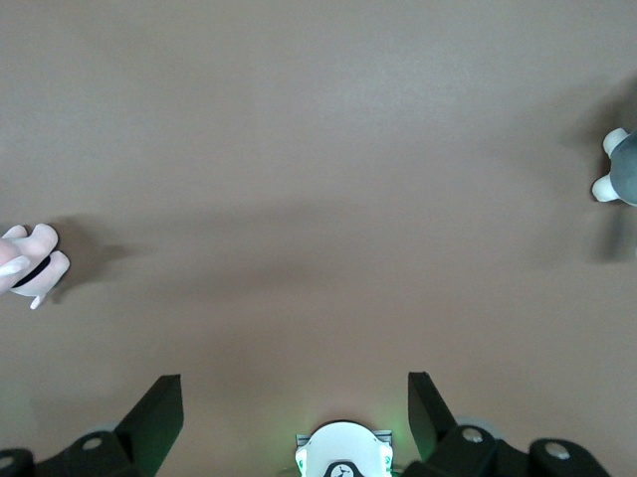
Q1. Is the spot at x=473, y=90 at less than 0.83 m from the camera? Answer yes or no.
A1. Yes

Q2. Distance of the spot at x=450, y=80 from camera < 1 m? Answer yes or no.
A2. Yes

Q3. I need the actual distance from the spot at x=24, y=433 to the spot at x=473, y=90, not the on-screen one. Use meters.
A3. 1.050

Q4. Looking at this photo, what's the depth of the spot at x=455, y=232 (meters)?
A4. 0.641

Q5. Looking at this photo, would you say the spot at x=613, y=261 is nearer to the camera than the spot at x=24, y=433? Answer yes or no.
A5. Yes

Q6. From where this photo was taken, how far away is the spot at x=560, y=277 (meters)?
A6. 0.655

